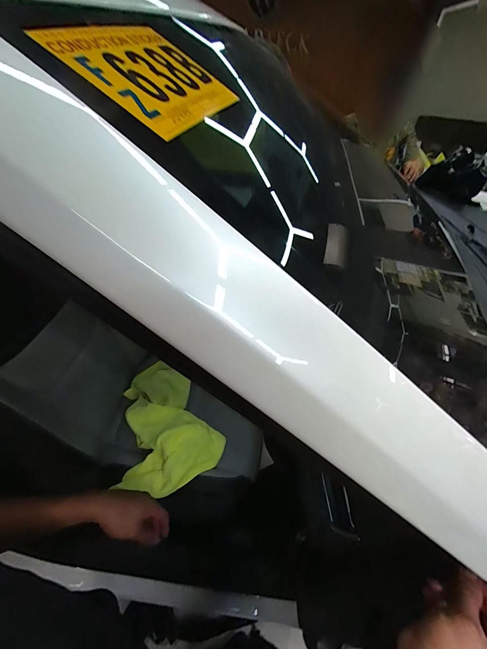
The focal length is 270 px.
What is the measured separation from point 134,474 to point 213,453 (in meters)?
0.20

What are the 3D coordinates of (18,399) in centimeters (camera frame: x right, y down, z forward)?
(-50.8, 16.9, 61.7)

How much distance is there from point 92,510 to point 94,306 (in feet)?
1.72

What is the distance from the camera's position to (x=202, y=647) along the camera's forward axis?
1005 millimetres

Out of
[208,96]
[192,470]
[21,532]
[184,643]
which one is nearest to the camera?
[208,96]

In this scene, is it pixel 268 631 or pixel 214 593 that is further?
pixel 268 631

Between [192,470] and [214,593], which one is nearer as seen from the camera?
[192,470]

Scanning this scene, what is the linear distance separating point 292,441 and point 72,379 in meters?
0.74

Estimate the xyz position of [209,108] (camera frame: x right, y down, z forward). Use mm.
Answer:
(-27, -173, 219)

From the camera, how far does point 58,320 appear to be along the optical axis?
723mm

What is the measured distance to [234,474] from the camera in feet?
2.40

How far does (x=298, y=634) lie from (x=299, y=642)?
2.1cm

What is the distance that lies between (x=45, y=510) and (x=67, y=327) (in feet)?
1.57

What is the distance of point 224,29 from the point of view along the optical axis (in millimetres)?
414

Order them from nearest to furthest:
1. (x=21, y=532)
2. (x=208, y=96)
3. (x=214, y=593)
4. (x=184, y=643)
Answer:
(x=208, y=96) < (x=21, y=532) < (x=214, y=593) < (x=184, y=643)

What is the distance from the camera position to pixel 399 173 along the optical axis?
4.349 feet

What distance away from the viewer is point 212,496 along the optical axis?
97.6 cm

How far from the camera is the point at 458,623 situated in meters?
0.27

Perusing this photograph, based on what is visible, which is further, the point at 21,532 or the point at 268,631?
the point at 268,631

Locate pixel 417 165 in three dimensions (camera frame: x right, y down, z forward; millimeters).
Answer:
(842, -773, 1328)

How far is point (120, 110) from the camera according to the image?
170mm

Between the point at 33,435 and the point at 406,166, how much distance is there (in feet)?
5.75

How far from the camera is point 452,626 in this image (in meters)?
0.27
